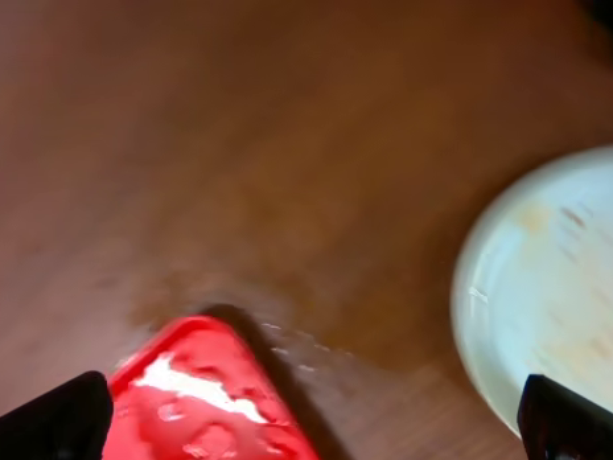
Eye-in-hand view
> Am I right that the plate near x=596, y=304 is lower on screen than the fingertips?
No.
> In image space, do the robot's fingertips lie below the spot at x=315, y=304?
Yes.
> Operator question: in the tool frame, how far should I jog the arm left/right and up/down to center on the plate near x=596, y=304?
171 mm to the right, then 74 mm down.
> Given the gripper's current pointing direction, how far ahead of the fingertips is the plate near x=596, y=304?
148 mm.
